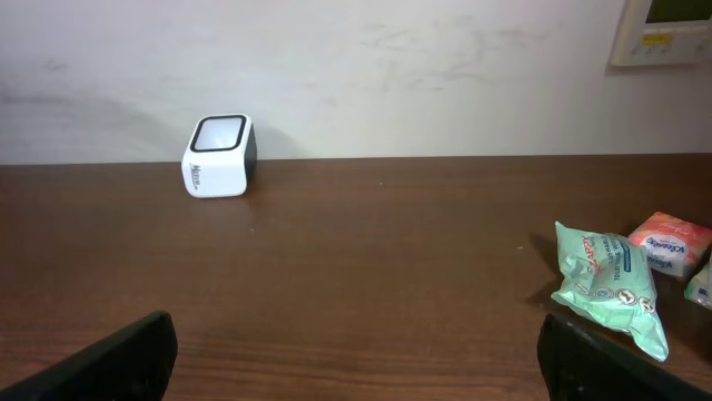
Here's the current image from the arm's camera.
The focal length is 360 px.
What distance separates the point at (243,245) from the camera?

17 in

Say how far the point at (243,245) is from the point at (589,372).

16 in

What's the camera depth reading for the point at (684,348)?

11 in

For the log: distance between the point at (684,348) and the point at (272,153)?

23 in

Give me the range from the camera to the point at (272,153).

25 in

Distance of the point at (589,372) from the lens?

3 in

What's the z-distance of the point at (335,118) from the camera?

24 in

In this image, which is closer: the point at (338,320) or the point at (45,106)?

The point at (338,320)

